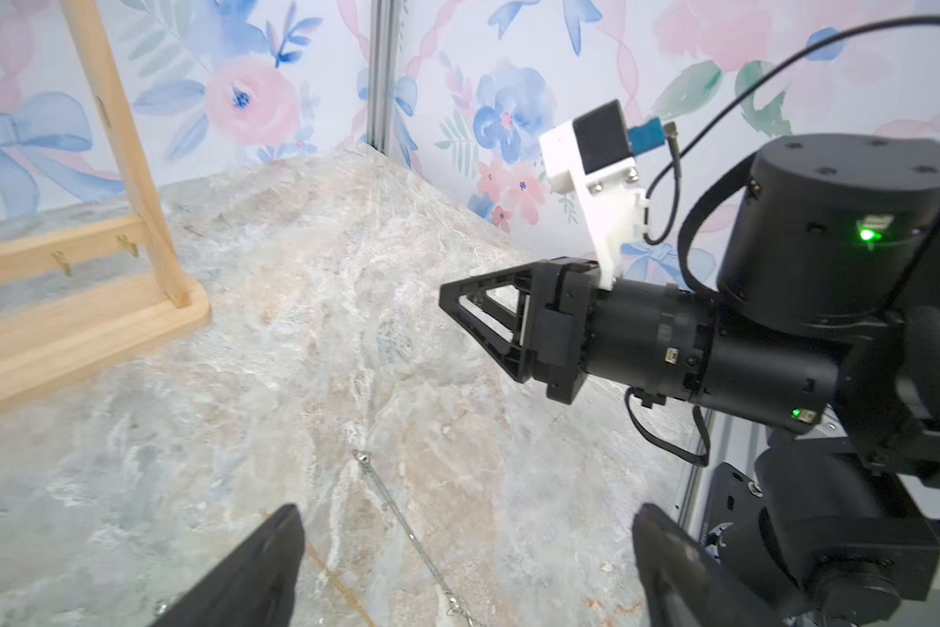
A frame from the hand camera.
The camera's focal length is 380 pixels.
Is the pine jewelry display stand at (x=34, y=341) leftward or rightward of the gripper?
Left.
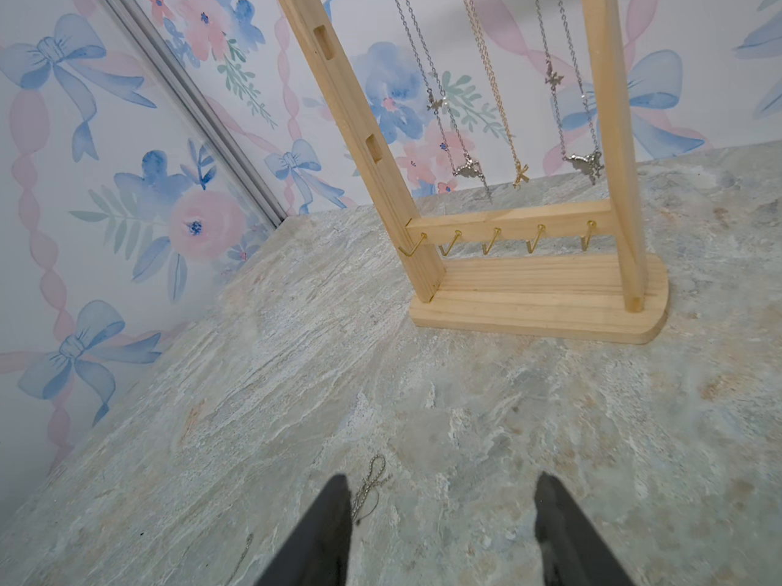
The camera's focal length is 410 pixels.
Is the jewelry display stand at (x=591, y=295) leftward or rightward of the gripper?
Right.
